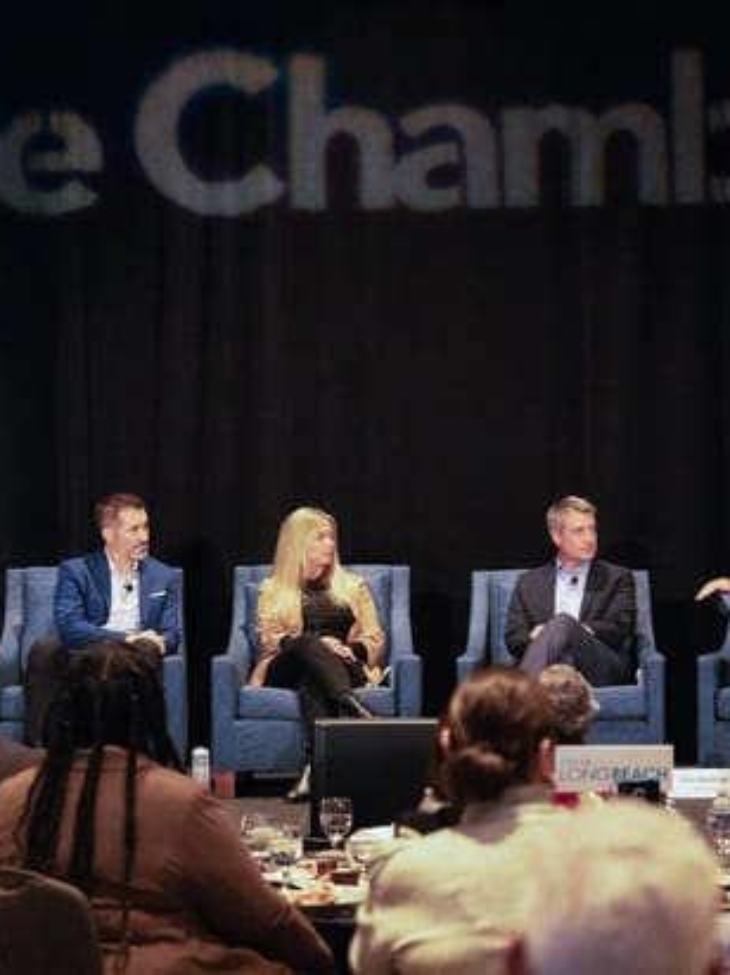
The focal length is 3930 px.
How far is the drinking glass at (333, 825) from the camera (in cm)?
863.4
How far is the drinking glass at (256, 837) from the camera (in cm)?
816.6
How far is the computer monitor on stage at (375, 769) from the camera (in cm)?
923.4
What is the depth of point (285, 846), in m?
8.148
